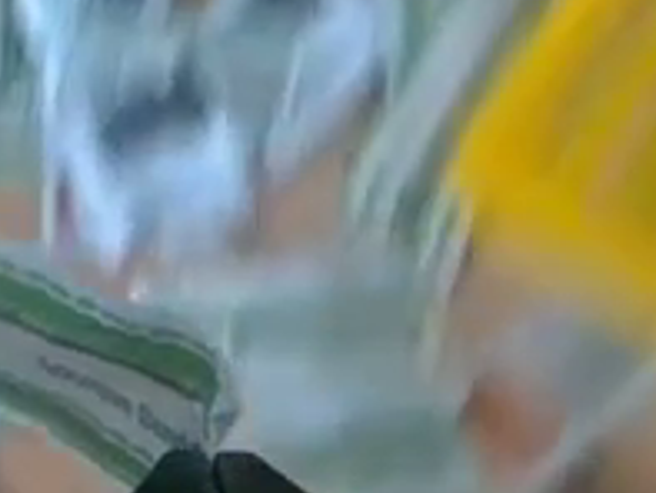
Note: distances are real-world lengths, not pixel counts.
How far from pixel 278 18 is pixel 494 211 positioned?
11.4cm

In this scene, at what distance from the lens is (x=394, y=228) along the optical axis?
0.855ft

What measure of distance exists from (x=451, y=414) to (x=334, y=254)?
0.048 m

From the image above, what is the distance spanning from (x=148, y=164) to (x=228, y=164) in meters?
0.024

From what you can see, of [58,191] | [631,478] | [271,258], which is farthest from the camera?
[58,191]

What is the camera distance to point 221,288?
27.7 cm

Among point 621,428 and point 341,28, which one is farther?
point 341,28

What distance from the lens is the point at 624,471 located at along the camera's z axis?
0.231m

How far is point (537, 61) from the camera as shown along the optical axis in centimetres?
20.1

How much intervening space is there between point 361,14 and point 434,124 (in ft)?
0.124

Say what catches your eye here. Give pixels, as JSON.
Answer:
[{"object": "strip packet", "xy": [161, 414]}]

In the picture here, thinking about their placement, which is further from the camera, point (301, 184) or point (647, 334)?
point (301, 184)

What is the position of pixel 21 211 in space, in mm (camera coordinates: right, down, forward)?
(-90, -10, 309)

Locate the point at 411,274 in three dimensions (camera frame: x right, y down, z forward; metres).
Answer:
(0.018, 0.007, 0.257)

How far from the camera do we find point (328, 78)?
0.278 metres

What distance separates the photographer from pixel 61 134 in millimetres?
306

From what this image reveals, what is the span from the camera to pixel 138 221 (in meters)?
0.290

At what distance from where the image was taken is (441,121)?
26.2 centimetres
